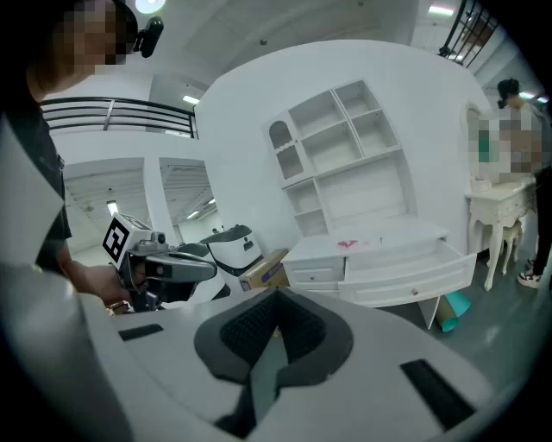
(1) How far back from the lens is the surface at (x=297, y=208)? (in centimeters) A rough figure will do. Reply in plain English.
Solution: The surface at (x=297, y=208) sits 125cm from the camera.
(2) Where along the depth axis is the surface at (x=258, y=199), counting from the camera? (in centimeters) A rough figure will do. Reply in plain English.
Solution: The surface at (x=258, y=199) appears at a camera distance of 161cm.
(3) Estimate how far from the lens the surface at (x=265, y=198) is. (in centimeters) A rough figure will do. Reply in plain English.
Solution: The camera sees the surface at (x=265, y=198) at a depth of 155cm.
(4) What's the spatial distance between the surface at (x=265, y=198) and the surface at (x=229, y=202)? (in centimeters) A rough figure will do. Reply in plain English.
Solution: The actual distance between the surface at (x=265, y=198) and the surface at (x=229, y=202) is close to 66cm.
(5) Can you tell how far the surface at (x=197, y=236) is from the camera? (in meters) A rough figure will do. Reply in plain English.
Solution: The surface at (x=197, y=236) lies at roughly 6.38m from the camera.
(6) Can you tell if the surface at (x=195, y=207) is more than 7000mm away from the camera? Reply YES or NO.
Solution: NO.
